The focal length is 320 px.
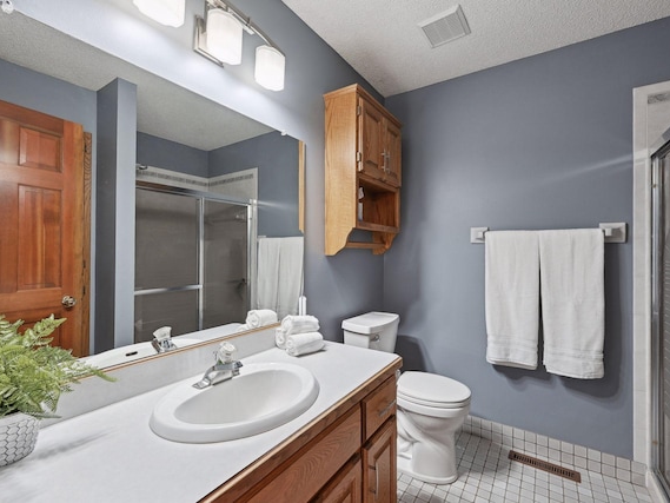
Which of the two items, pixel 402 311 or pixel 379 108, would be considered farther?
pixel 402 311

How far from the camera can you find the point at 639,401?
1690 mm

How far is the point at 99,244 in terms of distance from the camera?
2.97 ft

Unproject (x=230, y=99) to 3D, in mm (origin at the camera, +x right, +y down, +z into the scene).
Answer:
(-430, -623, 1314)

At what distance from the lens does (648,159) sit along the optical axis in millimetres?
1670

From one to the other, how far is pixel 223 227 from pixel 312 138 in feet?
2.66

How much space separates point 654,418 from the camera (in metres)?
1.62

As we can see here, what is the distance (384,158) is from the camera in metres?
2.04

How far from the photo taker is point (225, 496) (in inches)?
22.8

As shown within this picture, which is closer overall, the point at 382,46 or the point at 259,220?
the point at 259,220

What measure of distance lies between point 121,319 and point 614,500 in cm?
236

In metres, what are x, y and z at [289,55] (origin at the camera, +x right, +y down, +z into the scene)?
(-0.24, -1.00, 1.64)

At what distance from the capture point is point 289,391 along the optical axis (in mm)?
1100

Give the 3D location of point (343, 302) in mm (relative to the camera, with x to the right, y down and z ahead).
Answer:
(53, 325, 2046)

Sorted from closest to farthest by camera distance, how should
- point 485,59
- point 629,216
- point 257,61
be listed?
point 257,61 < point 629,216 < point 485,59

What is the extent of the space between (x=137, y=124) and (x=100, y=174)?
0.21 meters

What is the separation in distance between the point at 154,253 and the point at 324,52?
5.06ft

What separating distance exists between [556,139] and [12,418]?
2554mm

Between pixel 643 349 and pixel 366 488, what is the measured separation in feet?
5.50

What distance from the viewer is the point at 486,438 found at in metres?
2.07

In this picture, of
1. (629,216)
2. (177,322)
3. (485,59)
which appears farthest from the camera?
(485,59)

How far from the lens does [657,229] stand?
1.59 m
